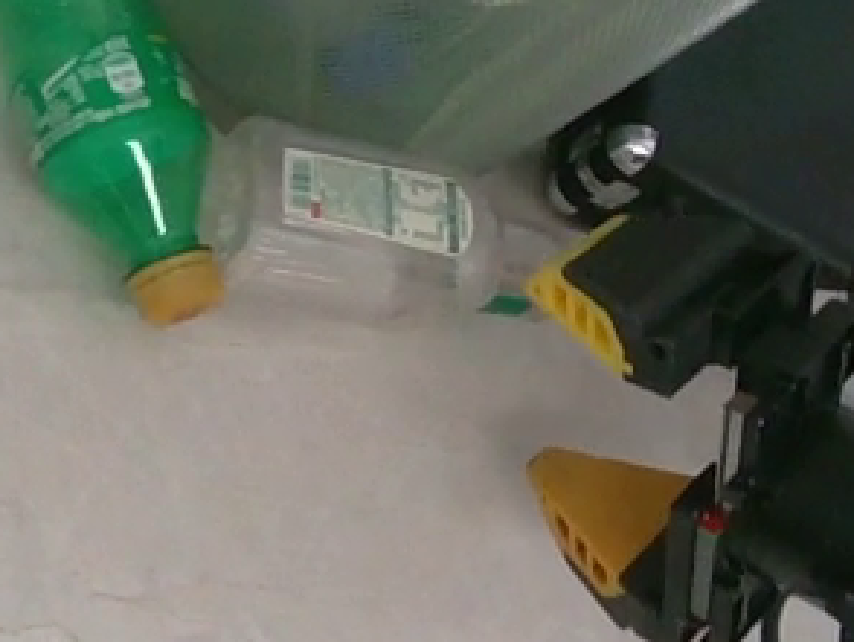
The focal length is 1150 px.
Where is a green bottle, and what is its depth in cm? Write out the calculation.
Position in the image: (91, 94)
Opposite edges: (26, 128), (179, 64)
Size in the image = √((179 - 26)² + (128 - 64)²) = 166 px
True size ≈ 5.6 cm
Distance = focal length × true size / size in the image = 1150 × 5.6 / 166 = 38.8 cm
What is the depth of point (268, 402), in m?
0.43
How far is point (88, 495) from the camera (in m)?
0.39
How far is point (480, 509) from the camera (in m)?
0.46
